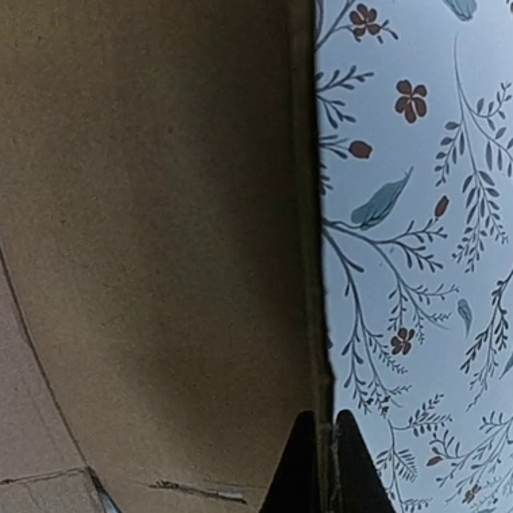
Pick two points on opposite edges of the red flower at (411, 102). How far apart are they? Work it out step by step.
Actual size ≈ 1.4 cm
Endpoints: (411, 87), (411, 123)
Size in pixels = 123 − 87 = 36 px
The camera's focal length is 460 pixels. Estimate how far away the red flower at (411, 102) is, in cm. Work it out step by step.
Depth = focal length × actual size ÷ size in pixels = 460 × 1.4 ÷ 36 = 17.9 cm
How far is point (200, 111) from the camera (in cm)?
12.4
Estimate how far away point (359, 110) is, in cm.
16.3
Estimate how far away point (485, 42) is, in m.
0.19
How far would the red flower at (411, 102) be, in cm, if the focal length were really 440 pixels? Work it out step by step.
Depth = focal length × actual size ÷ size in pixels = 440 × 1.4 ÷ 36 = 17.1 cm
